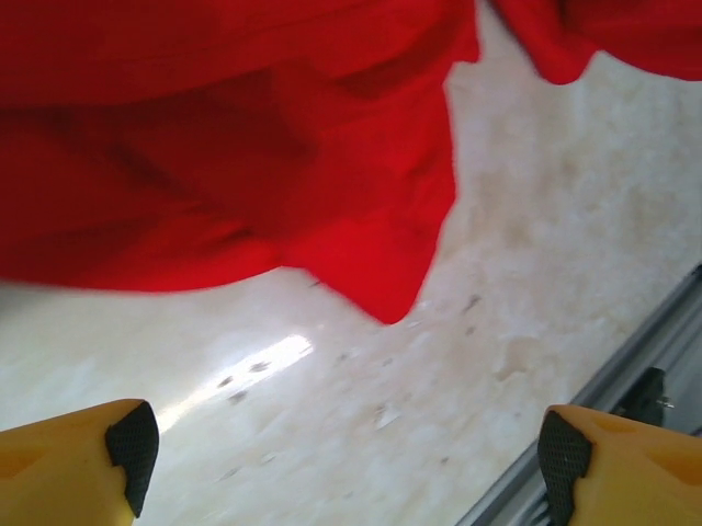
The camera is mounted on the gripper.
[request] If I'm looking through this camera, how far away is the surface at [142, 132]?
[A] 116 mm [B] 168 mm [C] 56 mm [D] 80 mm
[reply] [A]
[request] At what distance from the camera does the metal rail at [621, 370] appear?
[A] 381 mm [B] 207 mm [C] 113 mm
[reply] [A]
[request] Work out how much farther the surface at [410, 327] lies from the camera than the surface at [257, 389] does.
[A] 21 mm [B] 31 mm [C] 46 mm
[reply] [C]
